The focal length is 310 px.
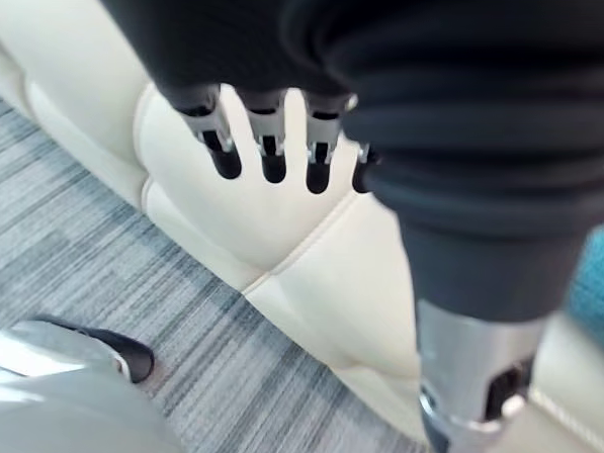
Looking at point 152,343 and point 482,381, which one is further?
point 152,343

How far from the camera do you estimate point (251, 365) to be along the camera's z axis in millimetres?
574

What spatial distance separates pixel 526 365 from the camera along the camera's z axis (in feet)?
0.21

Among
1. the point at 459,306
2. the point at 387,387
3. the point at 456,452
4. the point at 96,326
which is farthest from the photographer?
the point at 96,326

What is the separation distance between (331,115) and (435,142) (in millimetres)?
84

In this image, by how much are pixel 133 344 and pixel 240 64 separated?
1.855 feet

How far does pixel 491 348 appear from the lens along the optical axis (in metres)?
0.06

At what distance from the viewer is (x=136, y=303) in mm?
538

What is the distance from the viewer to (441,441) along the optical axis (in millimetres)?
80

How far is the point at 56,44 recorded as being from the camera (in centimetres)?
27.1

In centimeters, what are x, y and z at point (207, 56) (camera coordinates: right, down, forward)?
(-2.0, -3.6, 6.8)

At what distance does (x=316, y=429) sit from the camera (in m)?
0.58

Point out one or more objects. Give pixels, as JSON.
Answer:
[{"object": "sofa", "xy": [290, 250]}]

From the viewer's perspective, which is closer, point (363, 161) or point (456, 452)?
point (456, 452)

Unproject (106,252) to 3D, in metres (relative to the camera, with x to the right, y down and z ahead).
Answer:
(-0.335, 0.045, 0.548)

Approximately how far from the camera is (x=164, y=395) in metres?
0.51

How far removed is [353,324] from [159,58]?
280 mm
